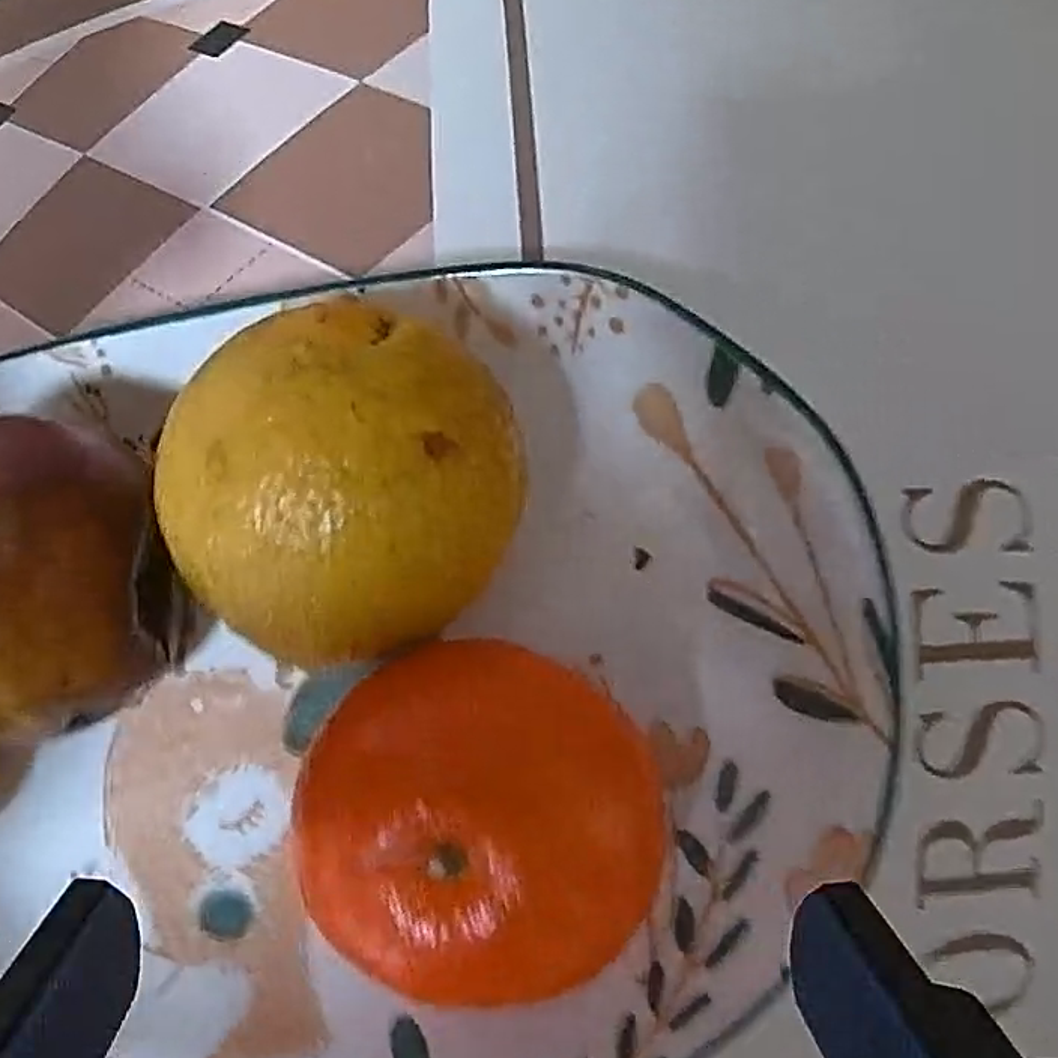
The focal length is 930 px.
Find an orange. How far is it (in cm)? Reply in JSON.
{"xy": [480, 816], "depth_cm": 13.3}
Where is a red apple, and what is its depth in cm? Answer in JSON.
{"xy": [12, 559], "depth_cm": 14.7}
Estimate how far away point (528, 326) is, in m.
0.169
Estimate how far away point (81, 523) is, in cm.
15.2
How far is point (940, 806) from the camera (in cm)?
16.7
